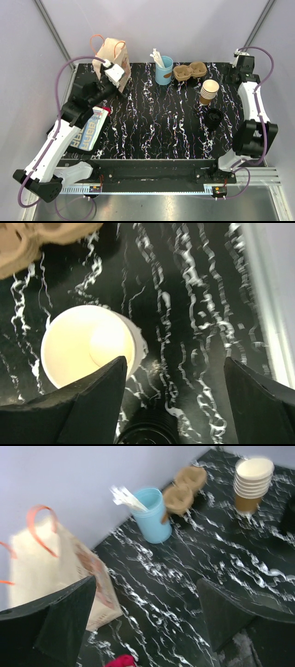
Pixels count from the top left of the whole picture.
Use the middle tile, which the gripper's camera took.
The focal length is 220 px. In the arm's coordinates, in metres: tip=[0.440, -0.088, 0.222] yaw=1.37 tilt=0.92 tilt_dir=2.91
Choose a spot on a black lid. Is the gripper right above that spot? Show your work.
Black lid: pixel (146, 443)
Going straight down, the gripper lands at: (171, 350)
Error right in the image ≈ -0.035 m
Error up in the image ≈ -0.118 m
Image right, in the arm's axes = (cos(yaw), sin(yaw)) = (cos(1.37), sin(1.37)) = (0.199, 0.980)
Image up, in the arm's axes = (-sin(yaw), cos(yaw)) = (-0.980, 0.199)
Move = error right × image right + error up × image up = -0.035 × (0.199, 0.980) + (-0.118) × (-0.980, 0.199) = (0.109, -0.058) m
Goal = tip + move = (0.440, -0.088) + (0.109, -0.058) = (0.549, -0.146) m
Length of the move = √(0.109² + (-0.058)²) = 0.123 m
Lined up (within 0.02 m)? 0.123 ≥ 0.02, so no
